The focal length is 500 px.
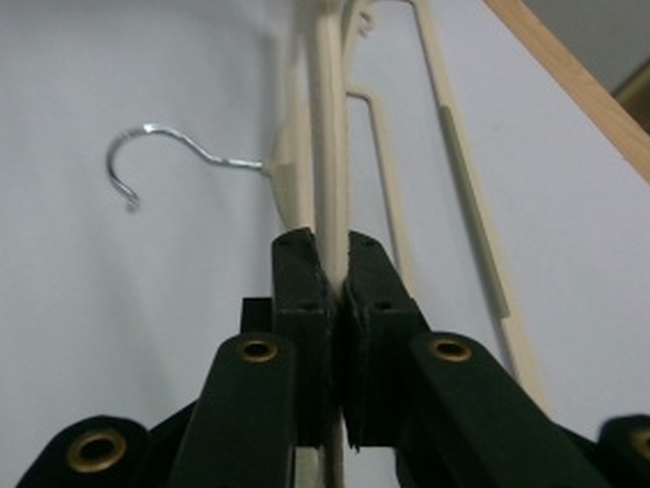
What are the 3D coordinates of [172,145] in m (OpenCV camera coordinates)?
(-0.078, -0.050, 0.247)

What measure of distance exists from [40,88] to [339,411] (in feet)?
0.770

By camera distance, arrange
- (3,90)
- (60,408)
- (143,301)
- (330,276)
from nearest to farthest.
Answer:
1. (330,276)
2. (60,408)
3. (143,301)
4. (3,90)

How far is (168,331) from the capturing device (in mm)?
196

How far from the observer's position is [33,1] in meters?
0.267

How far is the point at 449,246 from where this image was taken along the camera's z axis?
10.81 inches

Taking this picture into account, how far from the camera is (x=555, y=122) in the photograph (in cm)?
37.6

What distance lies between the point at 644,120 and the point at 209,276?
1725 mm

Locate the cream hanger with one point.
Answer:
(328, 138)

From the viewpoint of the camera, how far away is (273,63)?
0.307 m

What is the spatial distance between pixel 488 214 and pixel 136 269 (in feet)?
0.654

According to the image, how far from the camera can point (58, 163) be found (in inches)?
8.61

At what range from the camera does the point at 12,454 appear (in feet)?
0.510

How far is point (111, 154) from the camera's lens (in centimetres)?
22.8

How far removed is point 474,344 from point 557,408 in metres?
0.198

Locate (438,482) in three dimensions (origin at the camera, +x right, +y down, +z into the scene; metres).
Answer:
(0.015, 0.031, 0.067)

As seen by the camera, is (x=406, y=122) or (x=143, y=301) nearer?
(x=143, y=301)

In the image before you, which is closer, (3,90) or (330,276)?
(330,276)
